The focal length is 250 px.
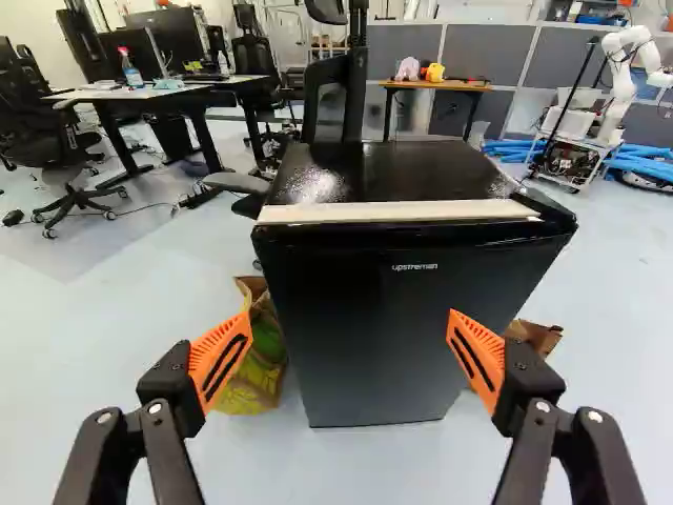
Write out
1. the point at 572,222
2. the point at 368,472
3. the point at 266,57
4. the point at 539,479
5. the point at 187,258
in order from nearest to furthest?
1. the point at 539,479
2. the point at 572,222
3. the point at 368,472
4. the point at 187,258
5. the point at 266,57

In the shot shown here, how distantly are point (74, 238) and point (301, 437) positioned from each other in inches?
84.91

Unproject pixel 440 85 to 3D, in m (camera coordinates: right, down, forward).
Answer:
(0.879, -1.676, 2.354)

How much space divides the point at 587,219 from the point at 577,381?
1.527 meters

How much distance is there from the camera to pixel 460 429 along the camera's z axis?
0.852 m

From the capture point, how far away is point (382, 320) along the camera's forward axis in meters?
0.466

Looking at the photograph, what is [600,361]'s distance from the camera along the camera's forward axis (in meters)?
1.029

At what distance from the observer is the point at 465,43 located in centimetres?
243.7

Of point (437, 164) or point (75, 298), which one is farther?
point (75, 298)

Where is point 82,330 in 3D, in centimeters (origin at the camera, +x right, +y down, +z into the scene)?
(-125.4, 32.2, 115.7)

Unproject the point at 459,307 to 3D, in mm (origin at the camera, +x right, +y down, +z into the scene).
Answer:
(203, 81, 455)

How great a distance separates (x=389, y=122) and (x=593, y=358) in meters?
2.793

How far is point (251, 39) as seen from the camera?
2079 millimetres

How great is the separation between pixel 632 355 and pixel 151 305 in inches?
89.24

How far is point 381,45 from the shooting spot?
2643mm

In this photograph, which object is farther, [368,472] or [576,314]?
[576,314]

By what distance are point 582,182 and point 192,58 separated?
3222 millimetres

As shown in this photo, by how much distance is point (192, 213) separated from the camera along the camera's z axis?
198.1 centimetres

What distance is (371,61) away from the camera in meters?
2.756

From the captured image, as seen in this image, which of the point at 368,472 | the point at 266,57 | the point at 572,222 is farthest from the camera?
the point at 266,57

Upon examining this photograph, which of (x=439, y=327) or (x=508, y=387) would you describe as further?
(x=439, y=327)

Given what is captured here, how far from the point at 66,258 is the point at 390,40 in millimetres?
3384

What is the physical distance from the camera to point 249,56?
2.110m
